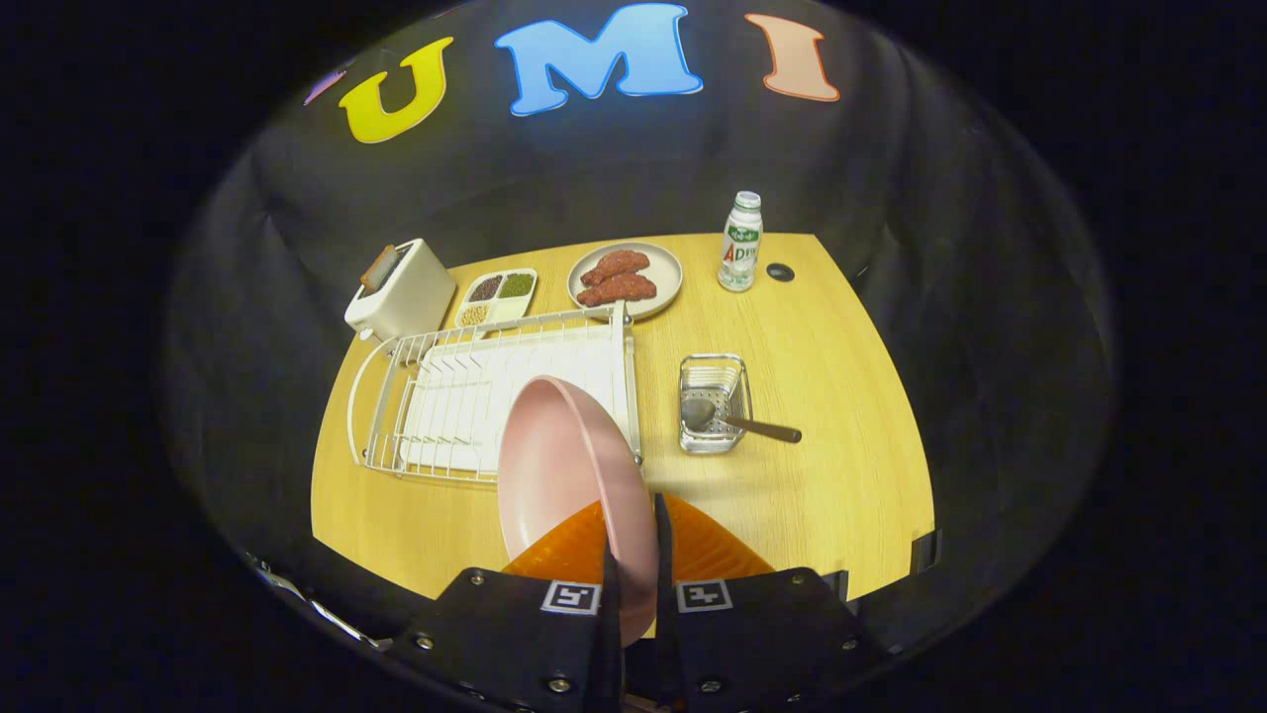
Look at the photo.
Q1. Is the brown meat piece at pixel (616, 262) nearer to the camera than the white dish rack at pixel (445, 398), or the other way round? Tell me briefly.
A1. Looks like the white dish rack.

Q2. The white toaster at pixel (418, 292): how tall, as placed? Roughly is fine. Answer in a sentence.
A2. I'd say 7 inches.

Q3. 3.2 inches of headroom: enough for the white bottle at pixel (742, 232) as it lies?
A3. No

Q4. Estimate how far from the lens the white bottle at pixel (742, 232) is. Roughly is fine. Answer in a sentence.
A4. The depth is 16 inches.

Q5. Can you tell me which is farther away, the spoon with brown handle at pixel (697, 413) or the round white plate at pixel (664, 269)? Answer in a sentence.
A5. The round white plate sits farther back.

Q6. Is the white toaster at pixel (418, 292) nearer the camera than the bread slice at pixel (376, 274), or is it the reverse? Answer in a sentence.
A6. The bread slice is closer to the camera.

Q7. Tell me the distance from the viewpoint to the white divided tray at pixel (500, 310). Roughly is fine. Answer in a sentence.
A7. It's roughly 21 inches from the lens.

